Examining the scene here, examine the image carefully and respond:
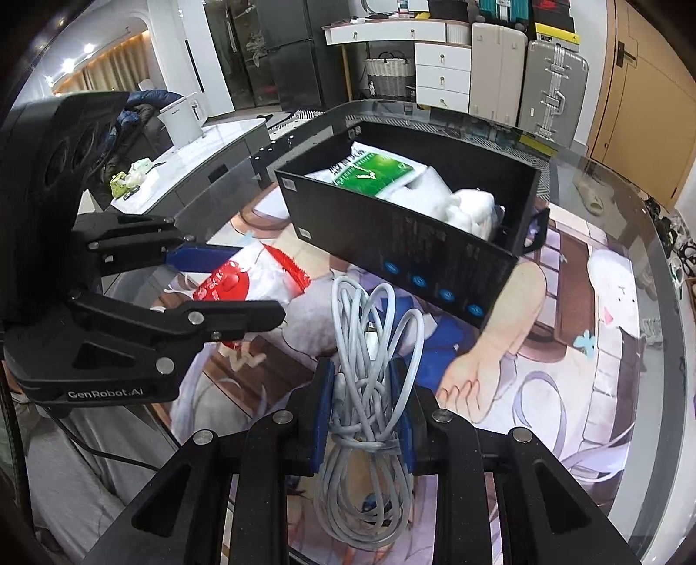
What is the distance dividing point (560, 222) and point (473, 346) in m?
0.20

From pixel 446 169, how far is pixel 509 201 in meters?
0.06

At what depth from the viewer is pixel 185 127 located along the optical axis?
772mm

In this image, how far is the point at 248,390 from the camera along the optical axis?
0.16 meters

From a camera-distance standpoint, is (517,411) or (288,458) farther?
(517,411)

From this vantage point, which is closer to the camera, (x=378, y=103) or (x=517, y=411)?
(x=517, y=411)

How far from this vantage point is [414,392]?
0.09 meters

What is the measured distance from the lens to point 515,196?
7.35 inches

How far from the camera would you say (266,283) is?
131 mm

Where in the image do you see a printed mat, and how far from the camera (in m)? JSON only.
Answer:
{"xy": [587, 348], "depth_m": 0.151}

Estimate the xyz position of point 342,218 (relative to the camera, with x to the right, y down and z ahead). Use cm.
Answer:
(-1.2, -5.6, 17.5)

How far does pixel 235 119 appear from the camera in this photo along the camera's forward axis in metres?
2.05

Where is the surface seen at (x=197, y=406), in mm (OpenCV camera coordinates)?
(-119, 77, 157)

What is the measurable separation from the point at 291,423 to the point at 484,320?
0.14 metres

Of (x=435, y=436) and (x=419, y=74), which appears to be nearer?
(x=435, y=436)

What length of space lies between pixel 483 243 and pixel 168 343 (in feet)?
0.48

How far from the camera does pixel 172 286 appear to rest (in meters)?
0.23

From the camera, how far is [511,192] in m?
0.19
